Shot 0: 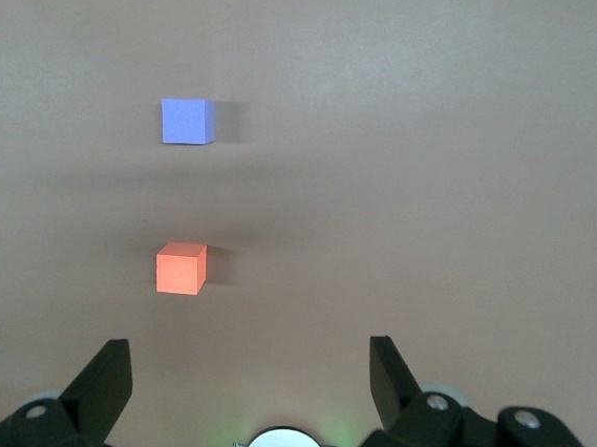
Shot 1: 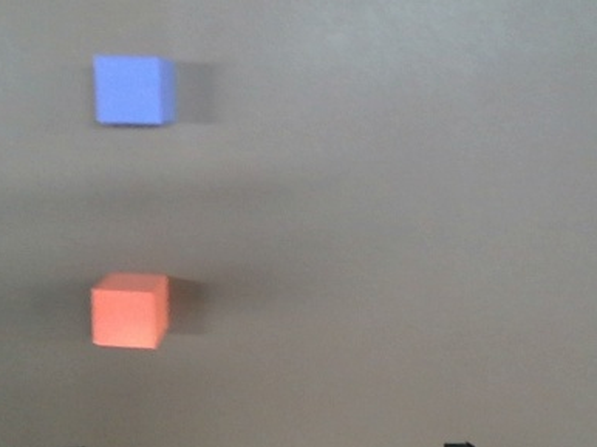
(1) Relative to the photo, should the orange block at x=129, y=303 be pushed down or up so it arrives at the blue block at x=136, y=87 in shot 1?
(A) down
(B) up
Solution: (B) up
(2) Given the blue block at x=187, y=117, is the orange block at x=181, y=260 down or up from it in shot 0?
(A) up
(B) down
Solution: (B) down
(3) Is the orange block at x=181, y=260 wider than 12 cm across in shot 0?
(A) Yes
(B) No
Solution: (B) No
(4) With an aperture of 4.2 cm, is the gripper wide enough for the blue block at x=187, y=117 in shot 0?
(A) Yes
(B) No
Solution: (B) No
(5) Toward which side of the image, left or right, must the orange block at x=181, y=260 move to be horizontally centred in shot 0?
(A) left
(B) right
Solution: (B) right
